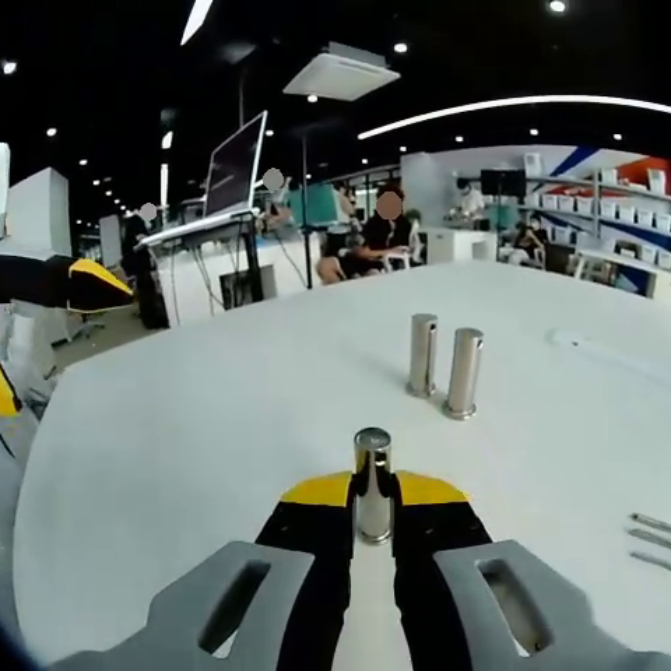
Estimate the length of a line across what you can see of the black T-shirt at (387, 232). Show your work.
Physical size ≈ 40.0 cm
Endpoints: (362, 232), (410, 232)
Size in the image = 410 − 362 = 48 px
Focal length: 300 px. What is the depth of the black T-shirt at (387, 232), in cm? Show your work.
Distance from the camera = focal length × physical size ÷ size in the image = 300 × 40.0 ÷ 48 = 250.0 cm
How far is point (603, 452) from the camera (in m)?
0.14
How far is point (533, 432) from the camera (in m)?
0.18
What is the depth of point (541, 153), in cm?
367.5
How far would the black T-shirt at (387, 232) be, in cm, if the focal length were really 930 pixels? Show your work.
Distance from the camera = focal length × physical size ÷ size in the image = 930 × 40.0 ÷ 48 = 775.0 cm
